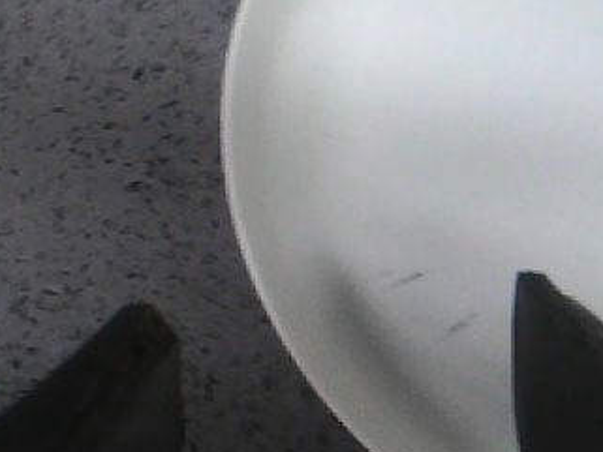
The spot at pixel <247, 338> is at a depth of 21.4 centimeters.
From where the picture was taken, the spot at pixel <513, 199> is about 21.7 centimeters away.
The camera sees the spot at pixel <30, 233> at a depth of 22.1 centimeters.
